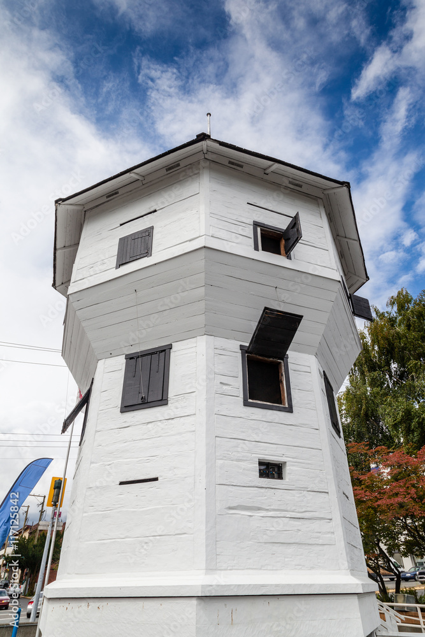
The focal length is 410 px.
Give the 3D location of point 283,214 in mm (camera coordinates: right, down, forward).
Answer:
(1481, -2149, 8578)

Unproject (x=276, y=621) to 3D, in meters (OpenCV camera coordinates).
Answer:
(0.82, 3.85, 5.25)

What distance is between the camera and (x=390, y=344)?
21938mm

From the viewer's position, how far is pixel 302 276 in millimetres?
7758

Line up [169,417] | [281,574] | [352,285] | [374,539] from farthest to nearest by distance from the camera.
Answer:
[374,539] > [352,285] > [169,417] > [281,574]

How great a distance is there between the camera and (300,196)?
29.7 ft

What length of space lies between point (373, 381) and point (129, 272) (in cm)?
1745

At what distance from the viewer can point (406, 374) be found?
841 inches

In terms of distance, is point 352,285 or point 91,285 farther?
point 352,285

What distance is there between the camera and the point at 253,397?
7.00 meters

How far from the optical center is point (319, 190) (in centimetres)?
907

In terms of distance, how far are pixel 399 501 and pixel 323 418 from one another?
8.68 meters

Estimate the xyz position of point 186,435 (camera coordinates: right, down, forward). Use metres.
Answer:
(-0.40, 1.79, 6.31)

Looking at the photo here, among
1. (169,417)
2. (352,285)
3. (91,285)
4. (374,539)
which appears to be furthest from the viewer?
(374,539)

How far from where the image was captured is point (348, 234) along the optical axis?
984cm

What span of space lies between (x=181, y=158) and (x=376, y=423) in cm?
1698

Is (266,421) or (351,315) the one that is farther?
(351,315)

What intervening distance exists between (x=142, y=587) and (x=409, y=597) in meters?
14.2

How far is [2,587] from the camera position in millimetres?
29609

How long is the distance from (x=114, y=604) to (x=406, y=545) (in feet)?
44.8

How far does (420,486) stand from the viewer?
13.6 meters

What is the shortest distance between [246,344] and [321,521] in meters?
3.00
